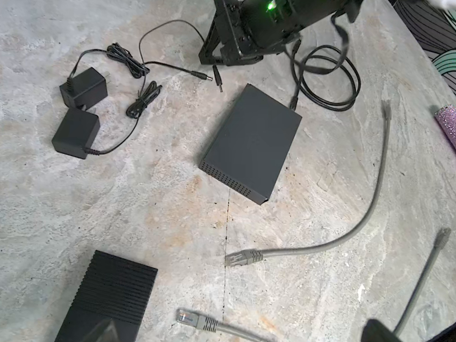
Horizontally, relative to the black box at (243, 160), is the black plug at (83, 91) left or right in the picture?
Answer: Left
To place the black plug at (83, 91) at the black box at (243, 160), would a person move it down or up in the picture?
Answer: Down
